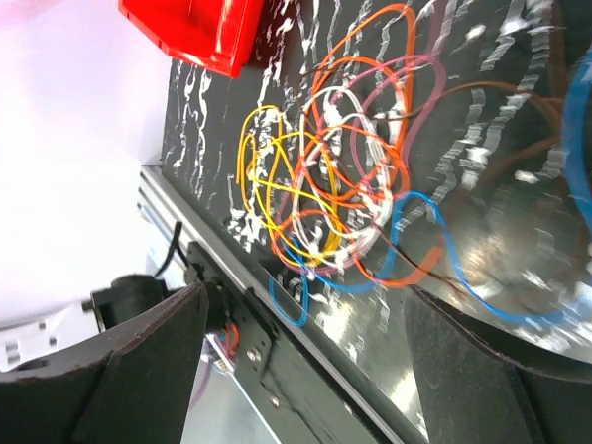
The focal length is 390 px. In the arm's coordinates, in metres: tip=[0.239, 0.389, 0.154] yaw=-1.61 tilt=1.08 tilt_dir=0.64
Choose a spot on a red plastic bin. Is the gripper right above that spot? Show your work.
Red plastic bin: at (186, 22)
Spot straight below the gripper: (478, 255)
Error right in the picture ≈ -0.346 m
Error up in the picture ≈ 0.244 m
Picture right, in the arm's axes = (cos(yaw), sin(yaw)) = (cos(-1.61), sin(-1.61)) = (-0.039, -0.999)
Picture up, in the arm's axes = (-sin(yaw), cos(yaw)) = (0.999, -0.039)
Move = error right · picture right + error up · picture up = -0.346 · (-0.039, -0.999) + 0.244 · (0.999, -0.039) = (0.257, 0.336) m
Target = tip + move = (0.239, 0.389) + (0.257, 0.336) = (0.496, 0.725) m
Length of the move = √(0.257² + 0.336²) = 0.423 m
Lined up (within 0.02 m)? 0.423 ≥ 0.02, so no
